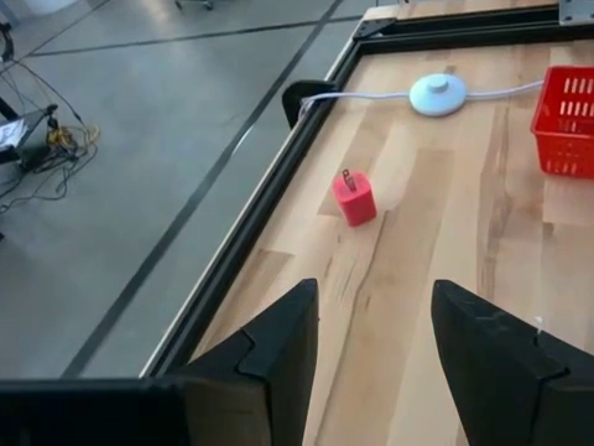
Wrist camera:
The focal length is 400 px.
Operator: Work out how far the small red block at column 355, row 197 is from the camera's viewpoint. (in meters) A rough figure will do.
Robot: 0.38 meters
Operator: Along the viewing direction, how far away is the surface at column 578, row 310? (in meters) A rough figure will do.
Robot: 0.27 meters
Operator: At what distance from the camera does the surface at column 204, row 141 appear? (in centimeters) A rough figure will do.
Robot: 246 centimeters
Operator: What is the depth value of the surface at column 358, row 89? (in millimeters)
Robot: 575 millimeters
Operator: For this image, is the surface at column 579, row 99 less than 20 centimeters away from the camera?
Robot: No
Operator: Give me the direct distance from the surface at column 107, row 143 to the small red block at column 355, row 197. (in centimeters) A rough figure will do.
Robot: 282 centimeters
